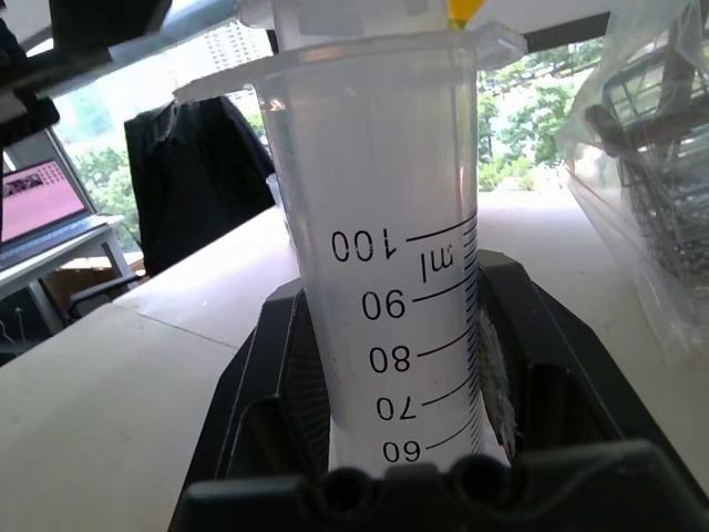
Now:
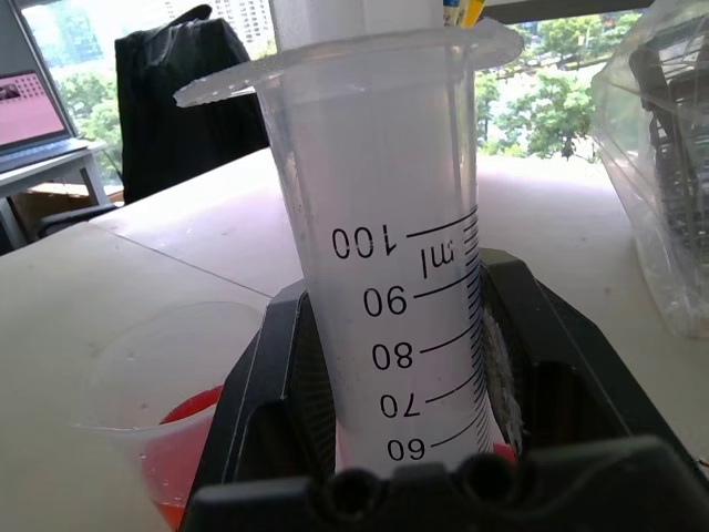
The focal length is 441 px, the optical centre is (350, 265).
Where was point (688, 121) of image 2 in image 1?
[651, 165]
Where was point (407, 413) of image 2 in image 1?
moved
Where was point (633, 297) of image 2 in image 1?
[632, 330]
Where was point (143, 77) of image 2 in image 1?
[152, 152]
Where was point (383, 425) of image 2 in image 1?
moved
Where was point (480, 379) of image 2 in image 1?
on the gripper
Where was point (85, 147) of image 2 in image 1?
[105, 223]
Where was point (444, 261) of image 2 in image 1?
on the gripper
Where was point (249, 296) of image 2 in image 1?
hidden
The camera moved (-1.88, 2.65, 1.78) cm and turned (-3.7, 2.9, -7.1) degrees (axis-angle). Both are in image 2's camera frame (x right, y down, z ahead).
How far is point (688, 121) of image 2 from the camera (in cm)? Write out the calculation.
Match in image 1: (651, 165)
Lens distortion: small
Without the rotation = (651, 165) rotated by (3.7, -2.9, 7.1) degrees = (635, 175)
Parallax in y = 175 - 121 = 54 px
Pixels from centre = 175 - 265 = -90 px
Depth = (focal length * move down - pixels from centre * move ahead) / parallax = (441 * 2.65 - (-90) * 1.78) / 54 = (1168.65 - (-160.2)) / 54 = 1328.85 / 54 = 24.6 cm
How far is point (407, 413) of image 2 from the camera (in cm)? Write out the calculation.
Match in image 1: it moved, so can't triangulate
Depth ≈ 8.1 cm
